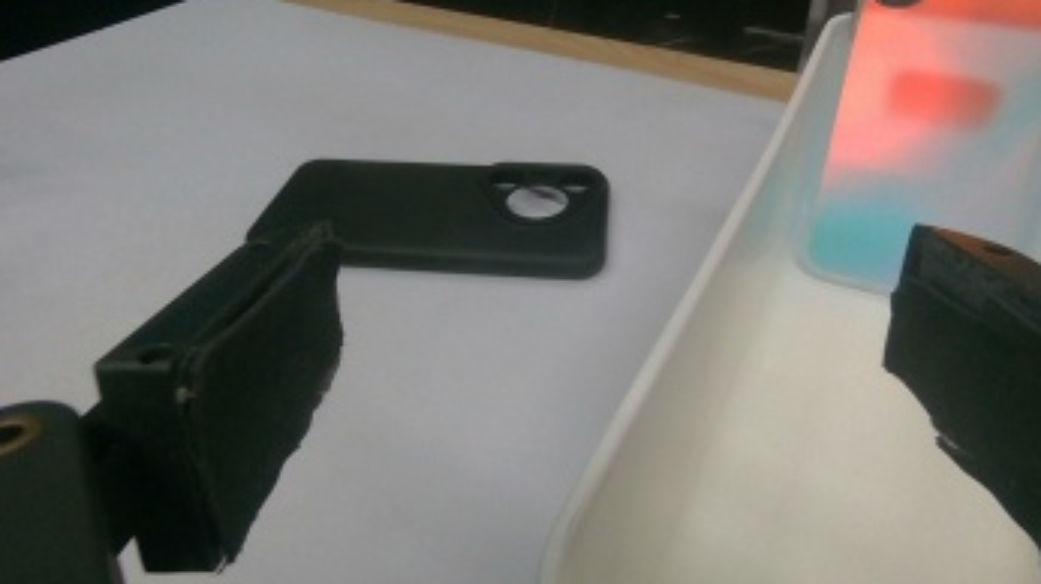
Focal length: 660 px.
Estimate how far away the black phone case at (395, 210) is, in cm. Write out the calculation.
True size ≈ 16.2 cm
Opposite edges: (271, 203), (607, 224)
Apparent size = √((607 - 271)² + (224 - 203)²) = 337 px
Distance from the camera = focal length × true size / apparent size = 660 × 16.2 / 337 = 31.7 cm
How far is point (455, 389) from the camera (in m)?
0.235
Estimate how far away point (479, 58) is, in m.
0.482
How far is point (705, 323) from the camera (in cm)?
14.7
